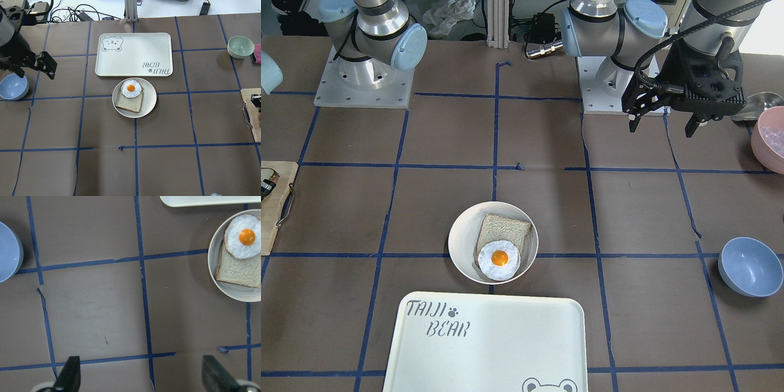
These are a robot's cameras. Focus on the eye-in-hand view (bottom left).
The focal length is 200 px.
The end effector points straight at the plate located at (239, 294) after shifting 24.8 cm to the right and 1.0 cm up.
Along the gripper's pointing direction, the plate located at (239, 294) lies ahead of the fingertips by 30.0 cm.
